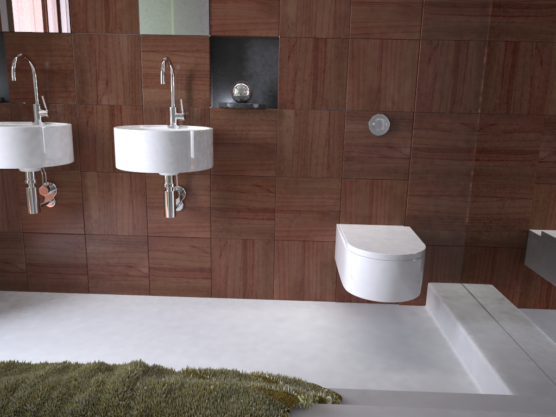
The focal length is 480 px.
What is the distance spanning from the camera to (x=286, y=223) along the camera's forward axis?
236 cm

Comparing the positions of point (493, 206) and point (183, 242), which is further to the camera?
point (183, 242)

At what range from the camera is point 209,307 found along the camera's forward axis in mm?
2354

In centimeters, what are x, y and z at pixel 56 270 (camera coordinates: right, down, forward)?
(-113, 31, 245)

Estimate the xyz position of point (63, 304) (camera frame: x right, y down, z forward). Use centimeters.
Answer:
(-104, 47, 234)

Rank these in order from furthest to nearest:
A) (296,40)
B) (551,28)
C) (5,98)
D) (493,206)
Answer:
(5,98) > (296,40) > (493,206) > (551,28)

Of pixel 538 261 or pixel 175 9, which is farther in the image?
pixel 175 9

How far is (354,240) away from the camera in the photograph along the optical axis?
198cm

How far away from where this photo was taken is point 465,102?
7.22 ft

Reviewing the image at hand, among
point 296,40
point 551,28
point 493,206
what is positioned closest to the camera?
point 551,28

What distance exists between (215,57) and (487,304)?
1669mm

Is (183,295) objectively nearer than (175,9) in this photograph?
No

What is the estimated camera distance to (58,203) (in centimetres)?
237

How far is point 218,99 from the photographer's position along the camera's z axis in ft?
7.73

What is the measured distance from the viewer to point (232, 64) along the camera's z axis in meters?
2.32

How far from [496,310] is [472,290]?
0.27 metres

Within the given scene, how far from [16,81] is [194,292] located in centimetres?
131

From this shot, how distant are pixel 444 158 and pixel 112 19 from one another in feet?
5.42

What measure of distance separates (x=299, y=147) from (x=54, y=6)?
4.20 feet

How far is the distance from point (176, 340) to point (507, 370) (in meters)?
1.27

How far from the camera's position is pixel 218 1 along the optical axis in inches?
84.7

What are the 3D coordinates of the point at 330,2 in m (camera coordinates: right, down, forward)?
(0.23, -0.91, 2.14)

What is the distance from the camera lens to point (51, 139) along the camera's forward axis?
2000mm
